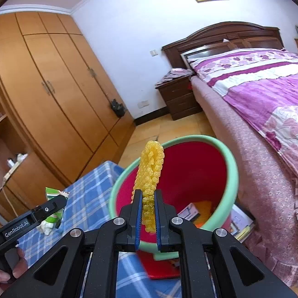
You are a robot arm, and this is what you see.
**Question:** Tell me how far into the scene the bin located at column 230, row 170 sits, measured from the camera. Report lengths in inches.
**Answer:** 6.9 in

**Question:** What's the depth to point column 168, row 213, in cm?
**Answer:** 8.2 cm

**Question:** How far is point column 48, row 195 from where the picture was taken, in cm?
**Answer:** 15.4 cm

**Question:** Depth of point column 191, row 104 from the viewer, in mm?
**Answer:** 1682 mm

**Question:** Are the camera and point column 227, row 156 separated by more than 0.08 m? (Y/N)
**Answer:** Y

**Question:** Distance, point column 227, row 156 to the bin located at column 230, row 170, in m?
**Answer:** 0.027 m

